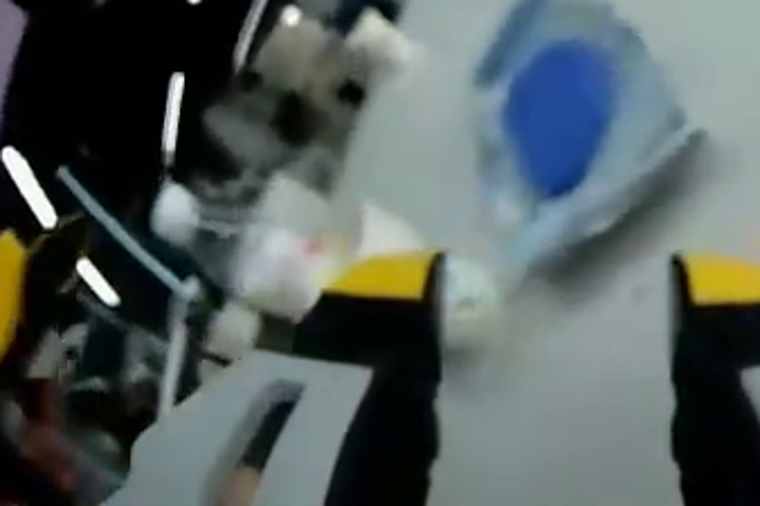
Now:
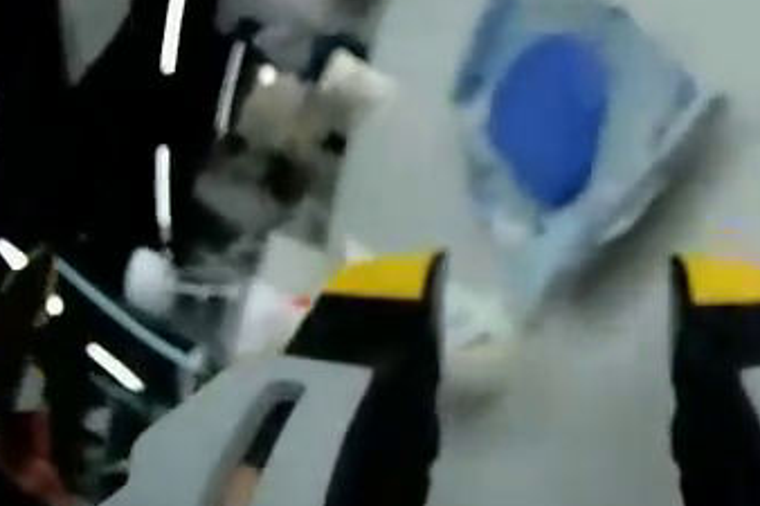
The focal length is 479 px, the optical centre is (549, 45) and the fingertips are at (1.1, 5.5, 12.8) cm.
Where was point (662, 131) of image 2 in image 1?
[652, 149]
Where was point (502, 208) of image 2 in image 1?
[505, 191]
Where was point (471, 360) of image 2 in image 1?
[458, 321]
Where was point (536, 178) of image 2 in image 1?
[538, 169]
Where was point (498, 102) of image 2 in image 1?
[514, 93]
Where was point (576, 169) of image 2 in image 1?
[574, 167]
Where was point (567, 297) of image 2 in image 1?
[549, 278]
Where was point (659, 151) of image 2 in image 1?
[646, 166]
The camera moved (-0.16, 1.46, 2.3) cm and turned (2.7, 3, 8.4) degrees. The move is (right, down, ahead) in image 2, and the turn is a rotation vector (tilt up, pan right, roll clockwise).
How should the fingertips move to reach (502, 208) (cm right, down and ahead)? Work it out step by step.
Match in image 1: (505, 191)
Lens distortion: too large to triangulate
Estimated depth ~ 23.0 cm
Right of the camera ~ -2.3 cm
Down from the camera ~ 8.2 cm
Offset = (right, down, depth) - fingertips = (-2.3, 8.2, 23.0) - (1.1, 5.5, 12.8) = (-3.4, 2.7, 10.2) cm
If I closed now, would that point be between the fingertips? no
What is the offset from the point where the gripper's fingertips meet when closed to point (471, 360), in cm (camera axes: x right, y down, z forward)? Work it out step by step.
Match in image 1: (458, 321)
Lens distortion: too large to triangulate
Estimated depth ~ 16.8 cm
Right of the camera ~ -3.3 cm
Down from the camera ~ 13.3 cm
Offset = (right, down, depth) - fingertips = (-3.3, 13.3, 16.8) - (1.1, 5.5, 12.8) = (-4.4, 7.8, 4.0) cm
If I closed now, would that point be between the fingertips? no
